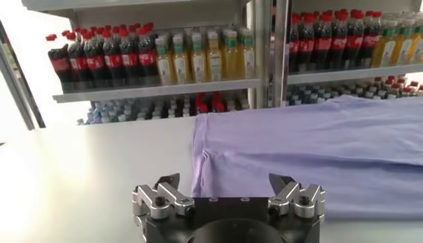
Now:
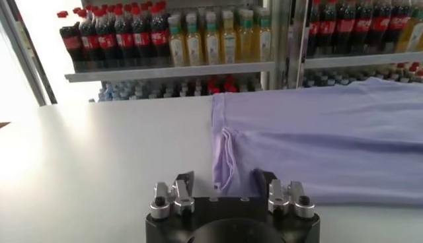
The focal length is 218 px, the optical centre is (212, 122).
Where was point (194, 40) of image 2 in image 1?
[181, 60]
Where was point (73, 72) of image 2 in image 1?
[61, 93]
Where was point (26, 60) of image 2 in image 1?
[14, 82]
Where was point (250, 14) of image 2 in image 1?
[234, 35]
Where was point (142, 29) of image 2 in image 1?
[130, 50]
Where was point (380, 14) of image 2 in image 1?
[354, 33]
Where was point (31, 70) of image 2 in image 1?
[18, 92]
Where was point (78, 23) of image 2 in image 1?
[66, 45]
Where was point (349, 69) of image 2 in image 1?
[330, 83]
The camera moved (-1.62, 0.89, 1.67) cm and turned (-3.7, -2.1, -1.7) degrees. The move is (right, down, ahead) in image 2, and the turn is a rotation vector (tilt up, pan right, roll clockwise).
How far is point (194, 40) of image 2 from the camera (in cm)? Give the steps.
Match in image 1: (181, 60)
Lens distortion: small
Without the rotation = (181, 60) rotated by (3.7, 2.1, 1.7) degrees = (191, 44)
Shift in y = 44 - 40 = 4 px, too small to triangulate
Estimated depth ~ 86.9 cm
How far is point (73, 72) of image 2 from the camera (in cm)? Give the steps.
Match in image 1: (61, 93)
Lens distortion: small
Without the rotation = (61, 93) rotated by (3.7, 2.1, 1.7) degrees = (72, 75)
Shift in y = 75 - 72 = 3 px, too small to triangulate
Estimated depth ~ 92.2 cm
